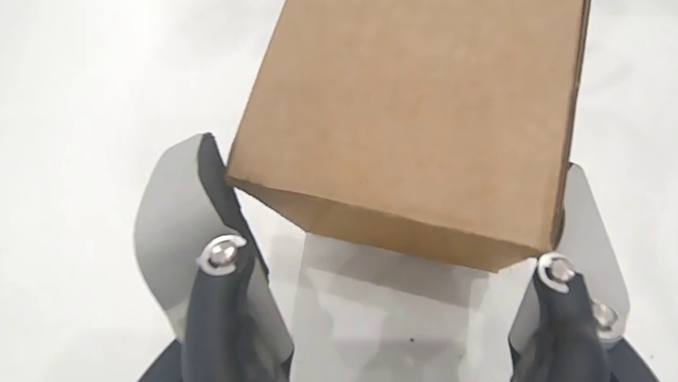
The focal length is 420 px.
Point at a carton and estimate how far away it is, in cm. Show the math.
Position in the image: (408, 91)
Edge pixels: (255, 82), (572, 126)
Size in pixels = √((572 - 255)² + (126 - 82)²) = 320 px
True size ≈ 8.3 cm
Distance = focal length · true size / size in pixels = 420 · 8.3 / 320 = 10.9 cm
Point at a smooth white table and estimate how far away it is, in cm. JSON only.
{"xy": [43, 91], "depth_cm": 21.2}
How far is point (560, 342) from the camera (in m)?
0.07
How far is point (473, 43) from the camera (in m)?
0.11
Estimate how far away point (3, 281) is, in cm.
15.6
